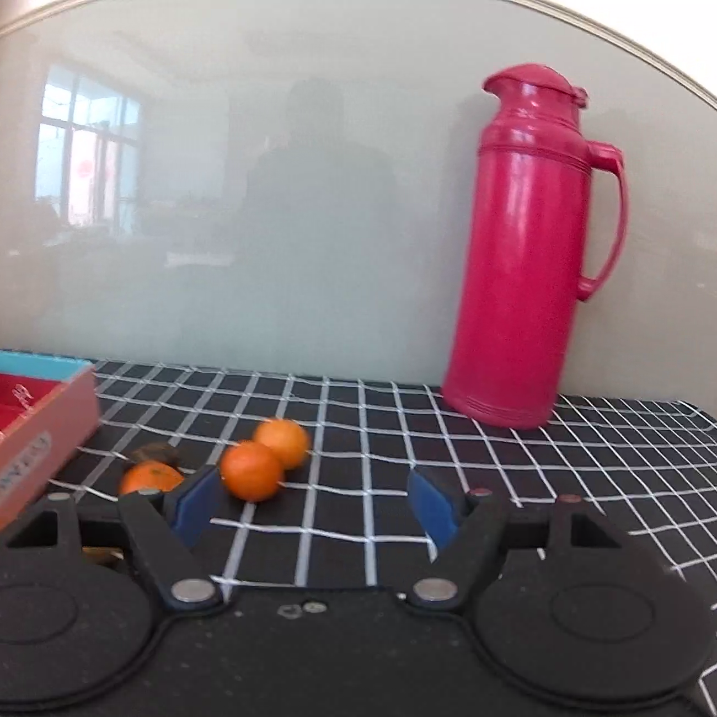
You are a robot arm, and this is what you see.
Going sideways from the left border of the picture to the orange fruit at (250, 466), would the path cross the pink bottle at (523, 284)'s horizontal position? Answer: No.
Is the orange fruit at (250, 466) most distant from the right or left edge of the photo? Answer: Right.
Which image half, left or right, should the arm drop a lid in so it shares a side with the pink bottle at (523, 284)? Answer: Right.
